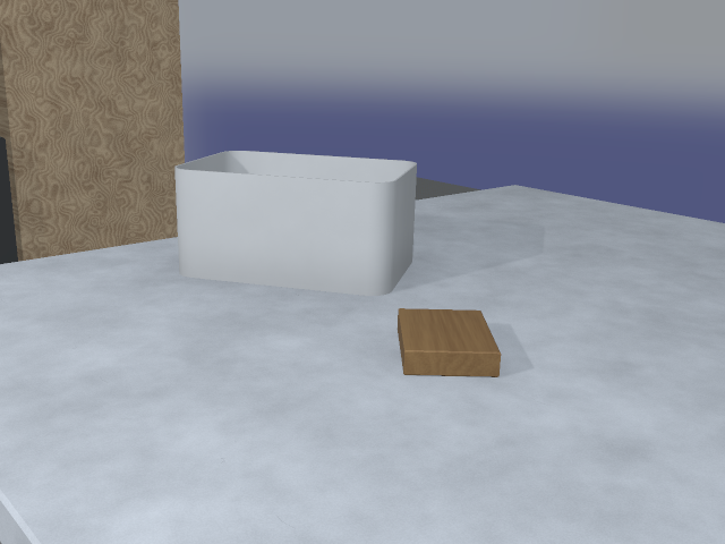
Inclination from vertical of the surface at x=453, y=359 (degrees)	0
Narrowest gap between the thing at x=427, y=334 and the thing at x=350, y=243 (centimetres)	8
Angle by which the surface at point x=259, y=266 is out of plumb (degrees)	0
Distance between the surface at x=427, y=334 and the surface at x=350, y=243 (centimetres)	14
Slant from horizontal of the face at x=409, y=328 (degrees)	0
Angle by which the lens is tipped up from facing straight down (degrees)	74
